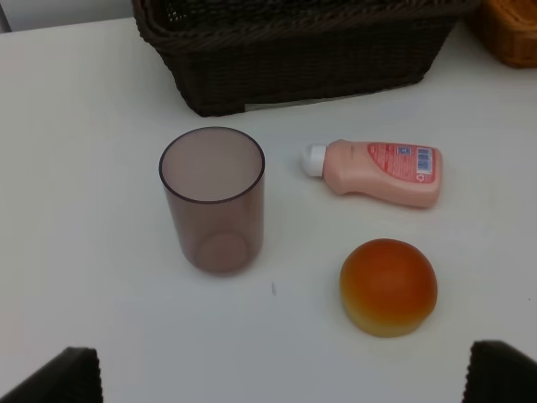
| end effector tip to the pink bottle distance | 346 millimeters |
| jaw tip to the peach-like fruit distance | 263 millimeters |
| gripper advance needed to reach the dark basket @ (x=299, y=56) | 399 millimeters |
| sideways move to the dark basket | right 27 millimeters |
